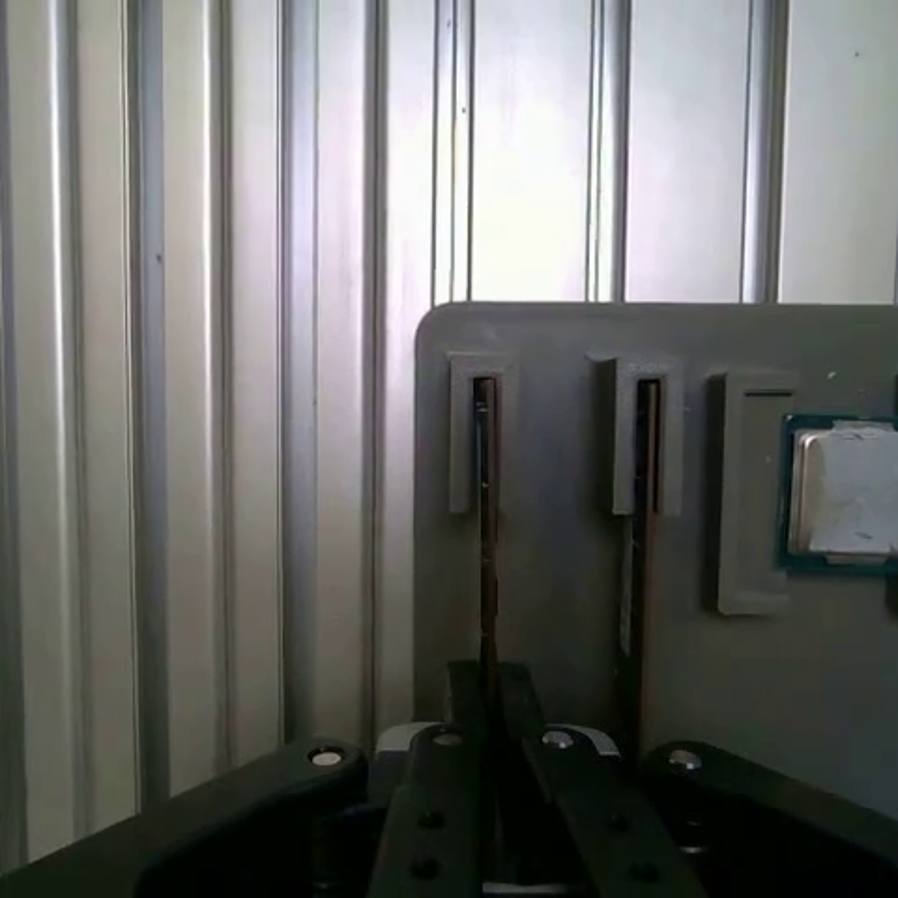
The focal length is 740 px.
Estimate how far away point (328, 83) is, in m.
0.186
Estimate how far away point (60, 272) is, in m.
0.191
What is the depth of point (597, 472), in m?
0.182
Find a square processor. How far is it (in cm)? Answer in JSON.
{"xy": [857, 476], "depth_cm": 17.0}
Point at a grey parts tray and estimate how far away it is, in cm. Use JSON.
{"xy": [878, 687], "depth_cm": 18.5}
